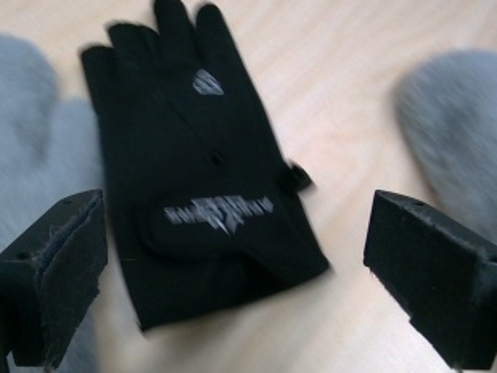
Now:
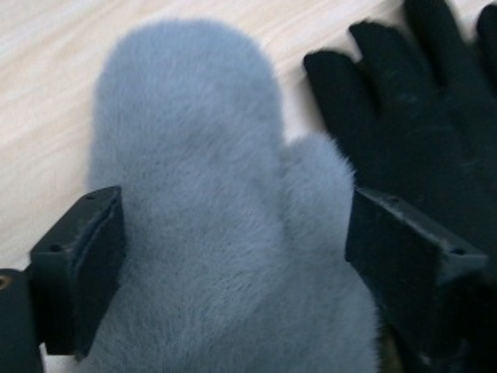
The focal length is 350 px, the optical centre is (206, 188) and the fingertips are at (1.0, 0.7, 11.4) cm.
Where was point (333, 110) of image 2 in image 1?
[92, 81]
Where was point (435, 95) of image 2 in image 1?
[151, 61]
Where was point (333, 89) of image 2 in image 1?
[94, 68]
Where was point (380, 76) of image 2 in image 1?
[118, 55]
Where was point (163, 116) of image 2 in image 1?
out of view
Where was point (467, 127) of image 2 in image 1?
[166, 76]
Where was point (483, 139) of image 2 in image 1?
[175, 81]
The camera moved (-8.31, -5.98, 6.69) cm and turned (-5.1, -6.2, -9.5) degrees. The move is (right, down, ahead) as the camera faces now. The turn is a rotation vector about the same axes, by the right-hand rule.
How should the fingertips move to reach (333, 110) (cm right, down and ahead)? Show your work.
In image 1: (92, 81)
Lens distortion: small
Corrected for the turn = (92, 81) rotated by (5.1, 6.2, 9.5) degrees = (151, 35)
Shift in x = 151 - 333 = -182 px
Pixels from centre = 151 - 206 = -55 px
Depth = (focal length × move right - pixels from centre × move ahead) / shift = (350 × (-8.31) - (-55) × 6.69) / (-182) = (-2908.5 - (-367.95)) / (-182) = -2540.55 / (-182) = 14.0 cm
Right of the camera = (x - centre x) × depth / focal length = (333 - 206) × 14.0 / 350 = 5.1 cm
Down from the camera = (y - centre y) × depth / focal length = (110 - 188) × 14.0 / 350 = -3.1 cm
Offset = (right, down, depth) - fingertips = (5.1, -3.1, 14.0) - (1.0, 0.7, 11.4) = (4.1, -3.8, 2.6) cm
Between the fingers? no
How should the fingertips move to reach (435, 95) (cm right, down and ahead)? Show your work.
In image 1: (151, 61)
Lens distortion: small
Corrected for the turn = (151, 61) rotated by (5.1, 6.2, 9.5) degrees = (213, 21)
Shift in x = 213 - 435 = -222 px
Pixels from centre = 213 - 206 = 7 px
Depth = (focal length × move right - pixels from centre × move ahead) / shift = (350 × (-8.31) - 7 × 6.69) / (-222) = (-2908.5 - 46.83) / (-222) = -2955.33 / (-222) = 13.3 cm
Right of the camera = (x - centre x) × depth / focal length = (435 - 206) × 13.3 / 350 = 8.7 cm
Down from the camera = (y - centre y) × depth / focal length = (95 - 188) × 13.3 / 350 = -3.5 cm
Offset = (right, down, depth) - fingertips = (8.7, -3.5, 13.3) - (1.0, 0.7, 11.4) = (7.7, -4.2, 1.9) cm
Between the fingers? no
